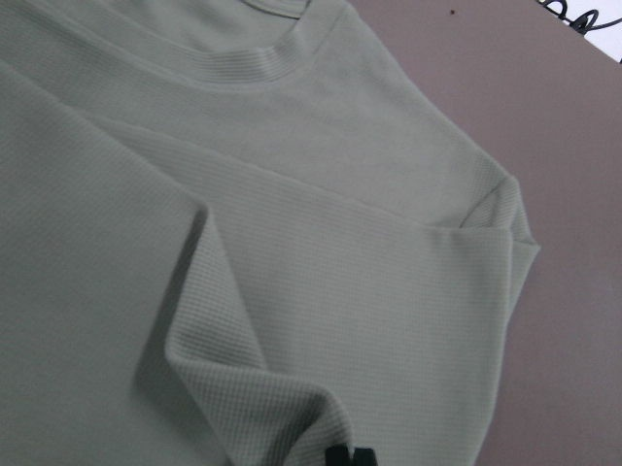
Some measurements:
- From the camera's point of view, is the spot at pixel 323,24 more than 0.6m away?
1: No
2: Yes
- 1
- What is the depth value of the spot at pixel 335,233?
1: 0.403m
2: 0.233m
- 2
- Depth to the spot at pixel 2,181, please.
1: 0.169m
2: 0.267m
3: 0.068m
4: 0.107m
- 1
